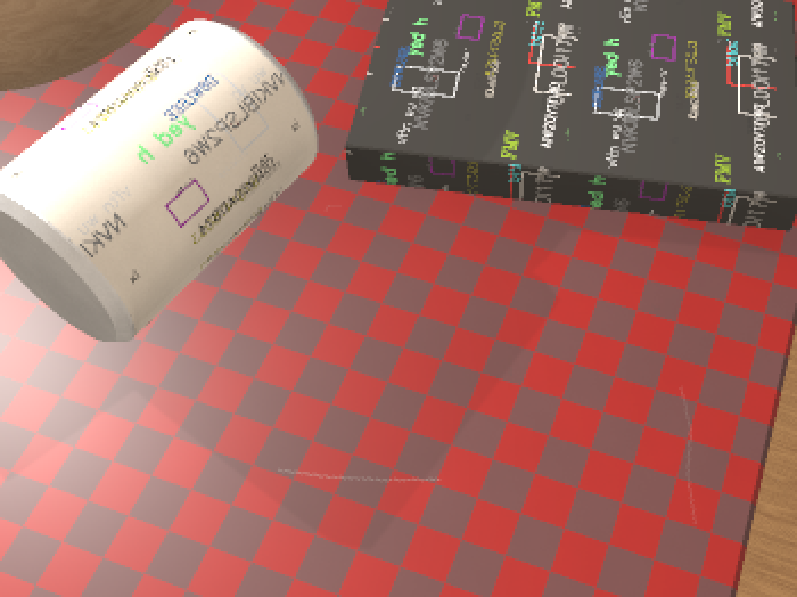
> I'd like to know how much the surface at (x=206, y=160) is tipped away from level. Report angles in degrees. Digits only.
50
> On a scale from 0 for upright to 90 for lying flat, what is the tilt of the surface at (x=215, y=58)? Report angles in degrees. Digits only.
81
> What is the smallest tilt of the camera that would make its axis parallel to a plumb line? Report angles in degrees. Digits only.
34
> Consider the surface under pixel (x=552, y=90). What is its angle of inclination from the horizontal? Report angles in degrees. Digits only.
0
